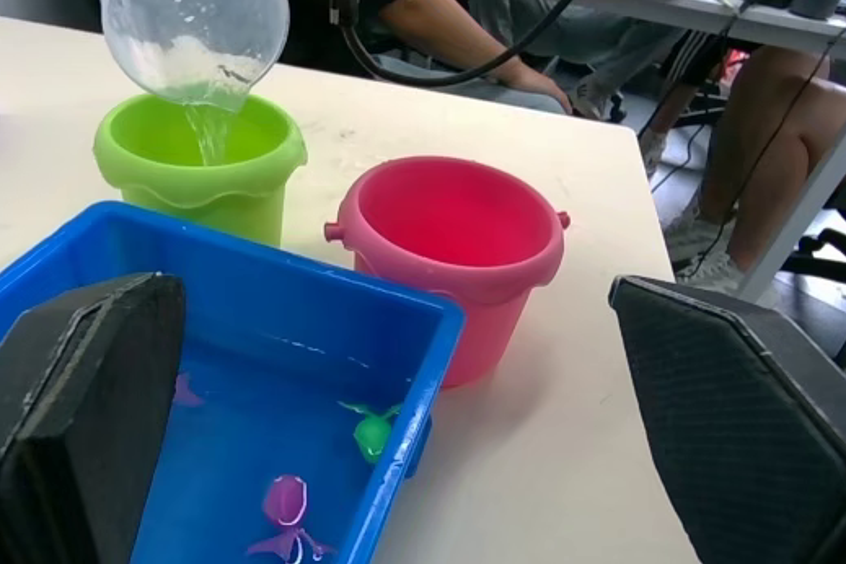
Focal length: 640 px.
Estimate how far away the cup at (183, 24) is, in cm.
32.3
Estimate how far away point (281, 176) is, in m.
0.346
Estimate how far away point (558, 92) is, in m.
1.085
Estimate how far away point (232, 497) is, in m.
0.271
